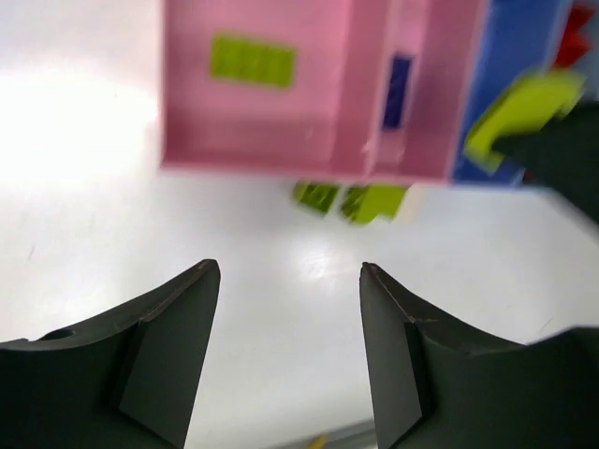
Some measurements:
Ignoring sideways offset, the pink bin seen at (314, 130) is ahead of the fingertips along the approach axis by 19.1 centimetres.
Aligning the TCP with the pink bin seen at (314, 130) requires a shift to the right.
